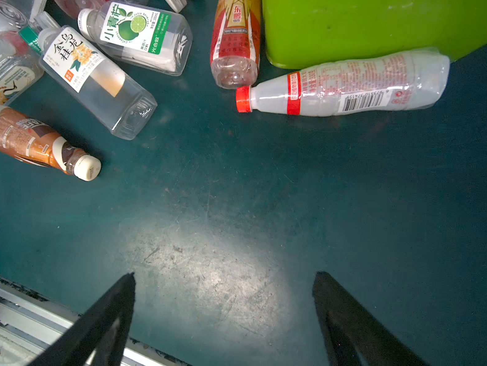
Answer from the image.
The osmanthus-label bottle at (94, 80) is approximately 6.6 cm in width.
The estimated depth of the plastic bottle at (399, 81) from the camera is 19.9 cm.
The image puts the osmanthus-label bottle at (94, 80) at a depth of 26.9 cm.
